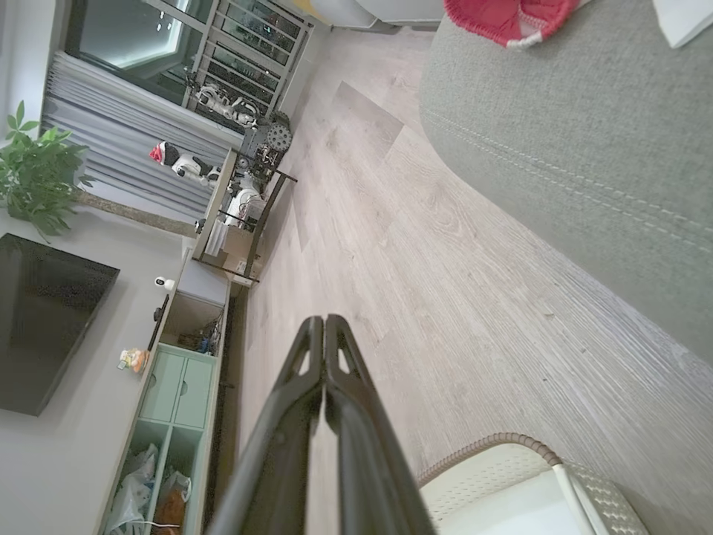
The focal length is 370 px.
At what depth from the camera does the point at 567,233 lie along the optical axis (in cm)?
30.9

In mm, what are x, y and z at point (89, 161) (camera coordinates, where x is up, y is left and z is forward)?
(973, 2446, 3140)

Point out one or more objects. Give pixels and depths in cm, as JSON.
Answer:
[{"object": "potted plant", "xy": [26, 179], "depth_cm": 236.7}]

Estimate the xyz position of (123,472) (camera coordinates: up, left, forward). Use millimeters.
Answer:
(-870, 979, 1453)

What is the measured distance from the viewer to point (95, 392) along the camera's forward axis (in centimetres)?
174.8

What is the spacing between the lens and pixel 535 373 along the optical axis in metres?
0.565

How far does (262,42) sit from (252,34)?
0.110 m

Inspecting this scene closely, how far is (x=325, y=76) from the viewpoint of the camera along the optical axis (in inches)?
103.17

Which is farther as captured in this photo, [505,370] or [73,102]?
[73,102]

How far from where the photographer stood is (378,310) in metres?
0.997

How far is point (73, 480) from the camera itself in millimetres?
1434

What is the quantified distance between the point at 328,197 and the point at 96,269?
170.8cm

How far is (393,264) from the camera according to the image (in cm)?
101.0

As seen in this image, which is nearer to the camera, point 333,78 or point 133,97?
point 333,78

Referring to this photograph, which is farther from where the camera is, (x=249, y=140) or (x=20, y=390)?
(x=249, y=140)

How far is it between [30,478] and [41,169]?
208.9cm

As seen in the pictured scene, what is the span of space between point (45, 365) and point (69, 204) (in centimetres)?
142.0

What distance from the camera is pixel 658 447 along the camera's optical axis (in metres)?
0.414
